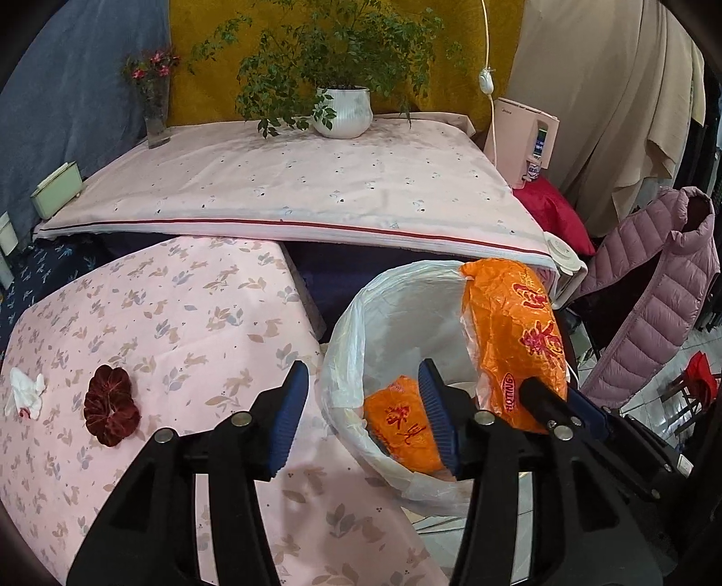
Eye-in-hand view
Ranking the lined trash bin at pixel 361,325 and the surface at 342,277 by distance from the camera, which comes out farther? The farther one is the surface at 342,277.
Say which is more distant from the camera: the surface at 422,67 or the floral desk at pixel 190,325. The surface at 422,67 is the more distant one.
Say which is nearer to the lens: the surface at 561,481 or the surface at 358,485. I'd say the surface at 561,481.
I wonder if the surface at 291,428 is further away from the camera than the surface at 451,162. True or false? False.
is the surface at 201,344 further away than 56 cm from cam
True or false? False.
Can you estimate how far the floral desk at pixel 190,325 is from the lined trash bin at pixel 361,325? Give it in cm. Roughly 19.5 cm in a straight line.
How far is it from the surface at 358,485 over to the surface at 291,428? Give it in cm. Around 13.3 cm.
